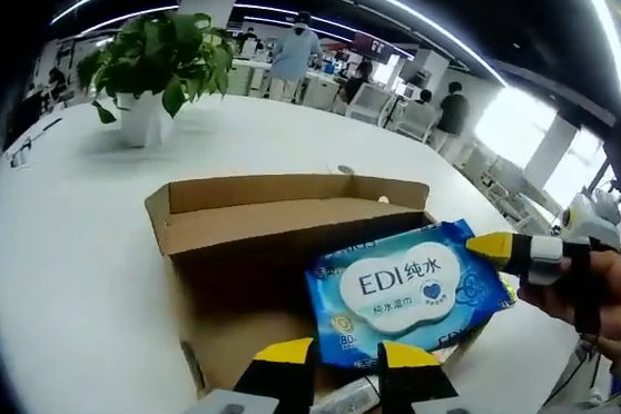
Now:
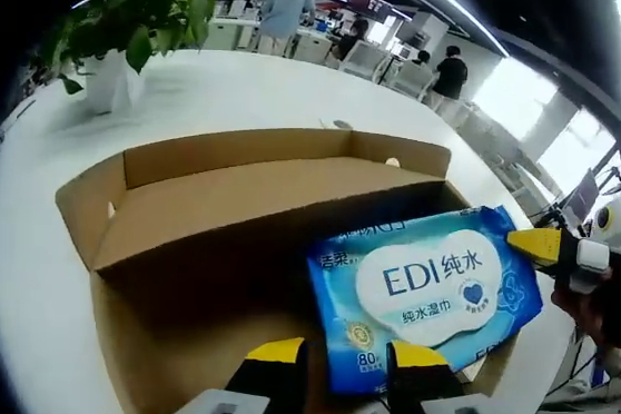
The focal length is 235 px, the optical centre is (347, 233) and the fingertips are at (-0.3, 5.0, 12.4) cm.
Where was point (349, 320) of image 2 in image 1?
[334, 312]
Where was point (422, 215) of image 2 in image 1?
[392, 234]
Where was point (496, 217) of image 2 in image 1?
[456, 229]
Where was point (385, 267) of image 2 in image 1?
[361, 275]
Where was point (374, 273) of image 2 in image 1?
[353, 279]
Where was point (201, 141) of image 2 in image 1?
[232, 182]
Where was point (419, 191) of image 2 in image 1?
[398, 220]
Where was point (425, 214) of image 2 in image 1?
[395, 233]
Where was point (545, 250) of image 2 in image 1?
[499, 250]
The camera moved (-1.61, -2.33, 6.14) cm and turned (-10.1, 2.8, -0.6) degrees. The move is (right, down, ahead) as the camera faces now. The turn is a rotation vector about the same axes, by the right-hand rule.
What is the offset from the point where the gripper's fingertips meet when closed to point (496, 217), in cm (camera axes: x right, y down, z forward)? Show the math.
Same point in image 1: (456, 229)
Lens distortion: too large to triangulate
Depth by eye: about 16.3 cm
Right of the camera: about 12.1 cm
Down from the camera: about -1.3 cm
From the fingertips = (right, down, depth) - fingertips = (12.1, -1.3, 16.3) - (-0.3, 5.0, 12.4) = (12.4, -6.3, 3.9) cm
Between the fingers? no
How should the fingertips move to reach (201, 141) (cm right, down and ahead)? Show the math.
Same point in image 1: (232, 182)
Lens distortion: too large to triangulate
Depth by eye: about 18.8 cm
Right of the camera: about -14.5 cm
Down from the camera: about -9.1 cm
From the fingertips = (right, down, depth) - fingertips = (-14.5, -9.1, 18.8) - (-0.3, 5.0, 12.4) = (-14.2, -14.1, 6.4) cm
Between the fingers? no
